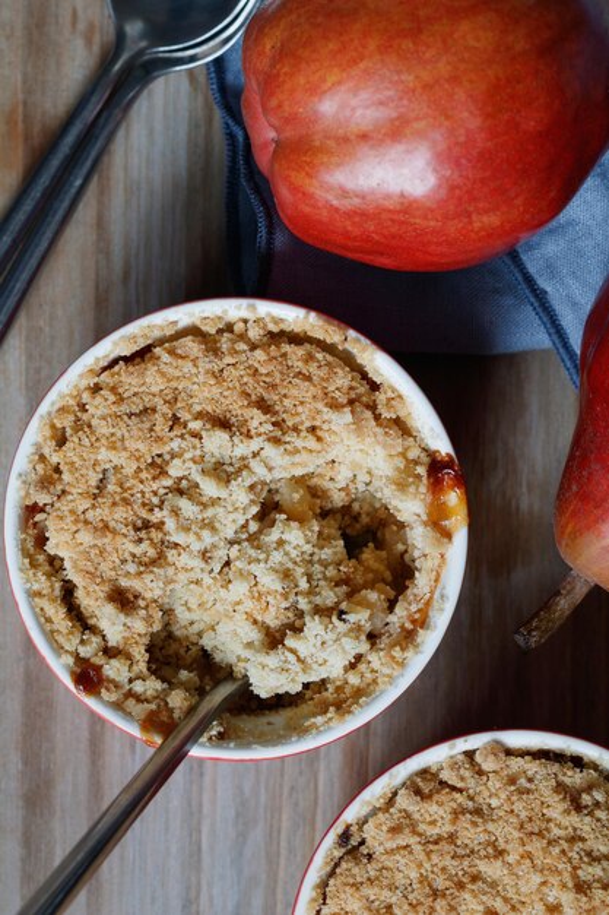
Operator: 0.04 m wide hole, the crumble dessert at 237,524 pass or not
Yes or no?
Robot: no
Operator: distance camera the crumble dessert at 237,524
Tell me briefly.
Robot: I'd say 0.374 m.
